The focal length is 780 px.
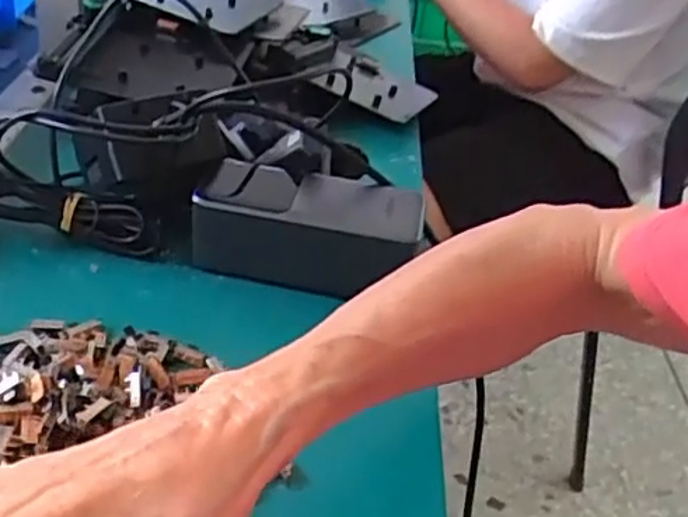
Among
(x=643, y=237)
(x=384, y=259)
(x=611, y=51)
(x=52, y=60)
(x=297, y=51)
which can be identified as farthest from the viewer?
(x=611, y=51)

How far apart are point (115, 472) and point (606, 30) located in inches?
35.06

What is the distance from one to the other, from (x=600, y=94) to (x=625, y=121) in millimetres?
54

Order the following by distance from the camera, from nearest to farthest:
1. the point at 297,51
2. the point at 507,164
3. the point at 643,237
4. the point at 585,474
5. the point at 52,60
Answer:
the point at 643,237
the point at 52,60
the point at 297,51
the point at 507,164
the point at 585,474

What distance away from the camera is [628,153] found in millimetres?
1087

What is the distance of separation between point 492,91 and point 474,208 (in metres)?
0.219

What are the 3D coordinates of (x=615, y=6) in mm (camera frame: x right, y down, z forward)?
(323, -301, 931)

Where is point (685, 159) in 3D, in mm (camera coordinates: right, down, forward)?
(435, -128, 1011)

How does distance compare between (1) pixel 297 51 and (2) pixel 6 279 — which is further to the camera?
(1) pixel 297 51

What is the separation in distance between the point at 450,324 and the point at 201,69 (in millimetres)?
351

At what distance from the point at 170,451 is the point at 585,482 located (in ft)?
4.181

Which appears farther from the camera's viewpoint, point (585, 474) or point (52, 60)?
point (585, 474)

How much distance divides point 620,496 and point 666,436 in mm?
199

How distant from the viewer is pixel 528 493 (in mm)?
1337

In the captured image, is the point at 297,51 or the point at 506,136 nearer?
the point at 297,51

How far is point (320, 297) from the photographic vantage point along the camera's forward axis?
444 millimetres

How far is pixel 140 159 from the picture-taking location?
1.442ft

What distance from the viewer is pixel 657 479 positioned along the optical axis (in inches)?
54.86

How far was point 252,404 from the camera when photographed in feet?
0.787

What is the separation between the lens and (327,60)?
669 millimetres

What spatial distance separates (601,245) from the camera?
0.338 meters

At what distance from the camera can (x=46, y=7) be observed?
0.670m

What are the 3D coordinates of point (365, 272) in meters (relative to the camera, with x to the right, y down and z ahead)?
(0.011, 0.008, 0.432)
